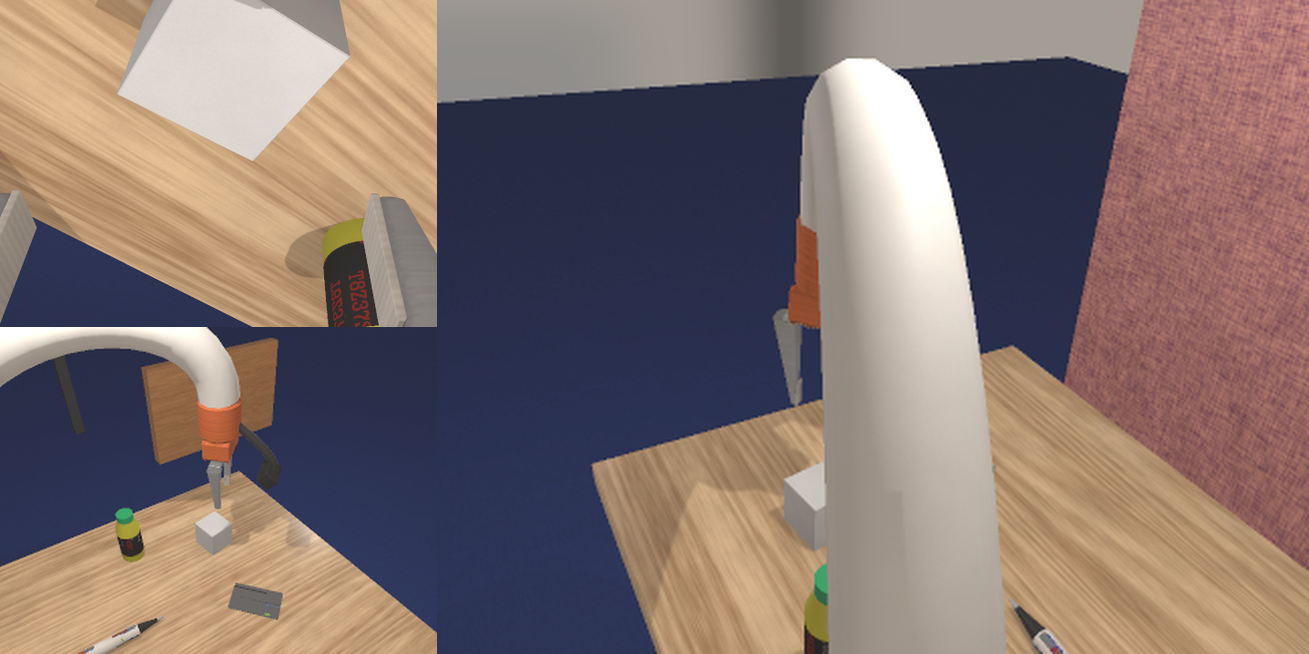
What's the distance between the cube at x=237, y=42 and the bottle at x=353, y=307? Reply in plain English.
Estimated: 14.9 centimeters.
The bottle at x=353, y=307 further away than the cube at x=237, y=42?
yes
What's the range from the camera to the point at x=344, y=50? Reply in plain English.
Roughly 15.2 centimeters.
